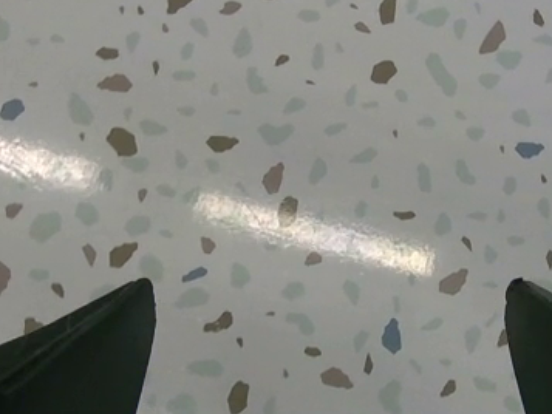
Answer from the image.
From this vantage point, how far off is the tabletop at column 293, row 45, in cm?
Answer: 40.3 centimetres
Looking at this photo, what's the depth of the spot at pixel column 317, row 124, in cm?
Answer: 39.7 centimetres
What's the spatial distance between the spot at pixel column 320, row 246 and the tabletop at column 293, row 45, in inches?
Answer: 5.2 inches
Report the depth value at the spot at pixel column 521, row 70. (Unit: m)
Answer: 0.402 metres
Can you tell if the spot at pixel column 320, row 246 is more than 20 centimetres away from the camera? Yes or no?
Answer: yes
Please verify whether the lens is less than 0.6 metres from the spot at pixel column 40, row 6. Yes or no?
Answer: yes
